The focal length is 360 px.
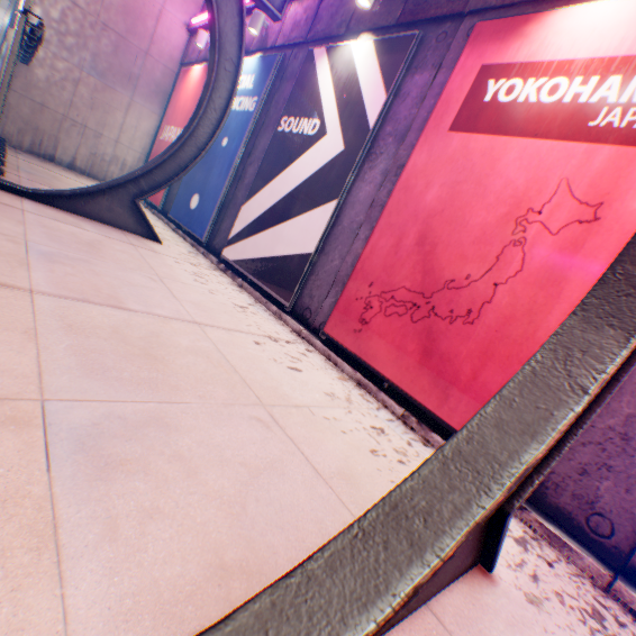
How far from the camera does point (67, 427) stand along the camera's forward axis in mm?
1773

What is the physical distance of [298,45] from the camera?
7.36 meters

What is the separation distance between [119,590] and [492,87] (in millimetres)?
5307

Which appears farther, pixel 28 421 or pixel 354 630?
pixel 28 421

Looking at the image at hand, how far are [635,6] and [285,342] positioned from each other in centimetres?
482

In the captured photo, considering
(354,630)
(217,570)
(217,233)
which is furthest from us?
(217,233)

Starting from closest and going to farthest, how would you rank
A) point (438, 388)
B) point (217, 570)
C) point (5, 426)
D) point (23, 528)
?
point (23, 528) < point (217, 570) < point (5, 426) < point (438, 388)

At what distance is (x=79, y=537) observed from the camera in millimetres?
1328

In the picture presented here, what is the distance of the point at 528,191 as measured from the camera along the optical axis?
3.66 meters

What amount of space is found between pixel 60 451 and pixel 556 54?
5.33 m

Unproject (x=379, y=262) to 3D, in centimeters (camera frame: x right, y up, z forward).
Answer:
(79, 73, 474)

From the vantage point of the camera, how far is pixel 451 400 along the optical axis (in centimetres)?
380

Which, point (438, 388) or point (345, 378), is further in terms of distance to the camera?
point (345, 378)

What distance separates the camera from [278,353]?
14.1 ft

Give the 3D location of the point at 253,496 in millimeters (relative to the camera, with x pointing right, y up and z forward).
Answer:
(-355, -966, 1958)

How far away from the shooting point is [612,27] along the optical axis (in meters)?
3.43

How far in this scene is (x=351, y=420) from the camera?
3486 mm

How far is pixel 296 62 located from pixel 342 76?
6.43 feet

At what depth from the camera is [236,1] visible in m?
6.16

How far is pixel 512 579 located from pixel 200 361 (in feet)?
8.96

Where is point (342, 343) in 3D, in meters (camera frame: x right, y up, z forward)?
(0.32, -0.34, 4.91)

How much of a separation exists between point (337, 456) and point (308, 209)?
14.0 feet
